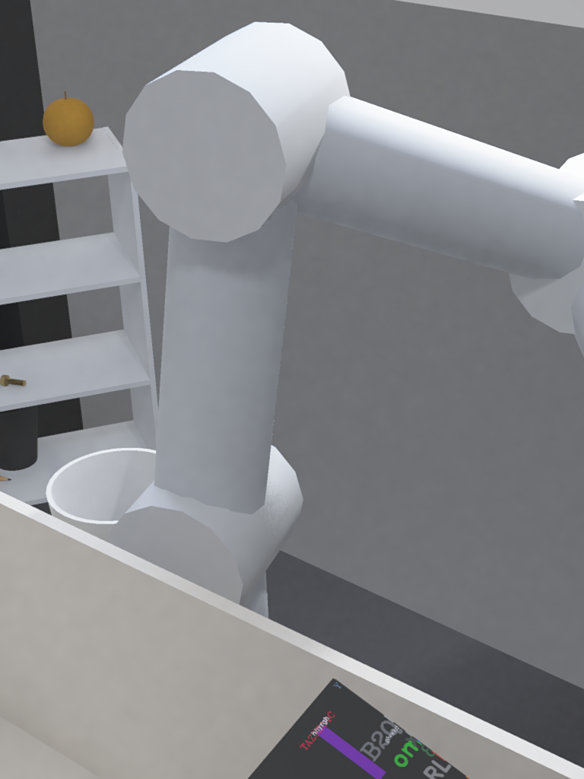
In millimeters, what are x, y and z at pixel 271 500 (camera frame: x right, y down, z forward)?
(-11, 62, 794)

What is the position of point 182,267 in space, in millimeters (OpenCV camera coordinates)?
(-54, -60, 698)

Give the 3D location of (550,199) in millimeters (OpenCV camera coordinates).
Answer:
(138, -101, 761)

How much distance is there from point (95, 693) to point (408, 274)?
2573mm

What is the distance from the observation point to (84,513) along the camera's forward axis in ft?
3.057

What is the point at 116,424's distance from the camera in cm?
209.0

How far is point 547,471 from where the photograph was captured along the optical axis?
8.219 ft

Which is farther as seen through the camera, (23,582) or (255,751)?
(23,582)

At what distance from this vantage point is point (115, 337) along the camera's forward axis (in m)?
2.009

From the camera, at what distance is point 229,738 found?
2.354ft

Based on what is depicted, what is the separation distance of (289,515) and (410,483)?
1692mm

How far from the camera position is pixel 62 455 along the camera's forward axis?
2.018m

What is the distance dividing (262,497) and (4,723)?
228 mm

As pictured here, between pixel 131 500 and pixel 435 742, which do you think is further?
pixel 131 500

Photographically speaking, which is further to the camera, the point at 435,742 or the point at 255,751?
the point at 255,751

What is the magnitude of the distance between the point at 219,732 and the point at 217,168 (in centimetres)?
28.4

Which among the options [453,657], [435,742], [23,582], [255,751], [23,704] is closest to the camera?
[435,742]

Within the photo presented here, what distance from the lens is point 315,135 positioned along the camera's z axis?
2.177 ft

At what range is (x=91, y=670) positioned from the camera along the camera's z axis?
0.778 m

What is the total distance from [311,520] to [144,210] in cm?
155.9

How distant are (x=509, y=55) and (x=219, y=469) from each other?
4.418 metres

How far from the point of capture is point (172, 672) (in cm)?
72.7

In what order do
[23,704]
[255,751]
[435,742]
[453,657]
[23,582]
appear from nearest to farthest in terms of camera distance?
1. [435,742]
2. [255,751]
3. [23,582]
4. [23,704]
5. [453,657]
